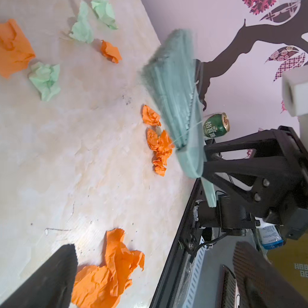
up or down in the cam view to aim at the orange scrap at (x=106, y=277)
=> down
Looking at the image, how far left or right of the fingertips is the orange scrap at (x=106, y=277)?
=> left: 6.7 centimetres
